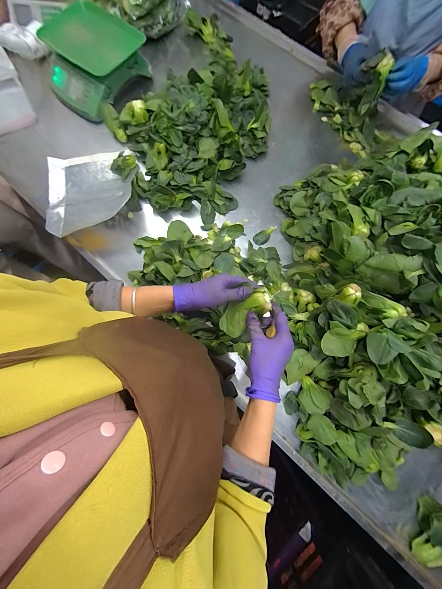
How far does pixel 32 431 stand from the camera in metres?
0.14

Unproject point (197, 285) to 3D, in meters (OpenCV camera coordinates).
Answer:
(-0.041, -0.016, 0.384)

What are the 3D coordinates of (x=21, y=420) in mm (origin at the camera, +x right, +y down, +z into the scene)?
(-120, 76, 129)

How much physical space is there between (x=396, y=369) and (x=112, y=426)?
0.47 meters

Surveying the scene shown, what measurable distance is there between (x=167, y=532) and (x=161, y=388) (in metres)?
0.10

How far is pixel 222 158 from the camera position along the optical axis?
0.68 m

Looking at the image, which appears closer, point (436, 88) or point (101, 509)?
point (101, 509)

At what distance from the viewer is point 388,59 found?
0.56 meters

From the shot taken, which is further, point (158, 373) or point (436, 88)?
point (436, 88)

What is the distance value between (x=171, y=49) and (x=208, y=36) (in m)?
0.16

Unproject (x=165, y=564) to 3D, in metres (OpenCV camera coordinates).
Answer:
(-0.037, 0.180, 0.144)

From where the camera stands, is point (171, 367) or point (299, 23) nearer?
point (171, 367)

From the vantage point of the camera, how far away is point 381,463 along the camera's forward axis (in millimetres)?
496

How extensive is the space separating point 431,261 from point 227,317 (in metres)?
0.37

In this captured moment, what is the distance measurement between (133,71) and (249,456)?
109.5 cm

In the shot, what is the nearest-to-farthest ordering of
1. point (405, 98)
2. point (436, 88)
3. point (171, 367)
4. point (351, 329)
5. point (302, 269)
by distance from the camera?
point (171, 367) → point (351, 329) → point (302, 269) → point (436, 88) → point (405, 98)

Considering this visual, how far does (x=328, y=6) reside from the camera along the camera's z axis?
66.4cm

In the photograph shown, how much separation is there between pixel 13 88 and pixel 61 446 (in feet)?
3.74

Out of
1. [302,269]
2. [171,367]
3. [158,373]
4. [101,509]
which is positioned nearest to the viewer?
[101,509]

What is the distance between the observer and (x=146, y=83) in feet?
2.56

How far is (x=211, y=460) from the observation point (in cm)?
24.9

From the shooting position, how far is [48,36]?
2.186 ft

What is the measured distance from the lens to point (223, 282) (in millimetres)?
388
